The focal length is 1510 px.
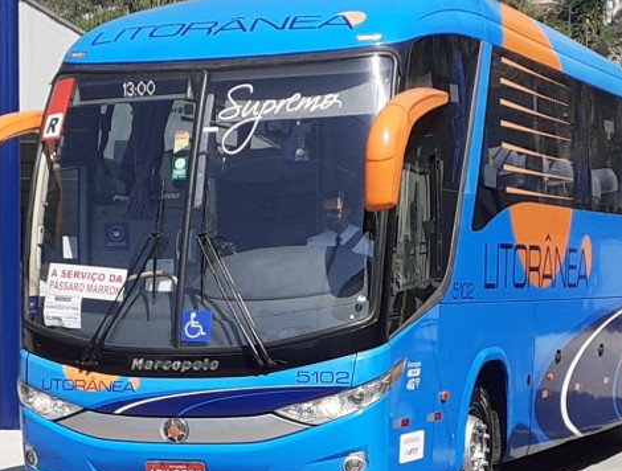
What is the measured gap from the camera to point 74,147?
9779mm

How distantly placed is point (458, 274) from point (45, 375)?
2.82 metres

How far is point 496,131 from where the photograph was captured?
1098 centimetres

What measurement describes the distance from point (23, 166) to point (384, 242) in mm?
25447

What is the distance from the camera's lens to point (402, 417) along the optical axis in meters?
9.29

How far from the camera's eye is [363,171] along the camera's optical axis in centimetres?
918

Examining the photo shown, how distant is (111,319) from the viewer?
932cm

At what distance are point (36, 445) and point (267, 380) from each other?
5.58ft

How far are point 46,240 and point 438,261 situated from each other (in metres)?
2.55

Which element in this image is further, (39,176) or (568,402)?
(568,402)

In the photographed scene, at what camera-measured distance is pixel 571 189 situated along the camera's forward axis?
12.7 metres

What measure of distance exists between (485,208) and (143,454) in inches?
122

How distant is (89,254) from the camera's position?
9505mm

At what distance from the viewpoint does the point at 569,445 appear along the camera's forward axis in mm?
16661

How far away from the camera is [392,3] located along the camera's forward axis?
32.9 feet

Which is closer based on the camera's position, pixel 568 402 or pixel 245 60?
pixel 245 60

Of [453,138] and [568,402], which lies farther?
[568,402]

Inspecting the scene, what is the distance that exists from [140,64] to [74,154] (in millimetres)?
730

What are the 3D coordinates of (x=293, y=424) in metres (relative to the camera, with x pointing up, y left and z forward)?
(-1.12, 0.11, 8.93)

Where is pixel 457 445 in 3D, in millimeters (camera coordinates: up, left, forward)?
(-1415, -986, 10160)

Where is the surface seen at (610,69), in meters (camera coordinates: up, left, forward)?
(1.60, -2.88, 14.48)
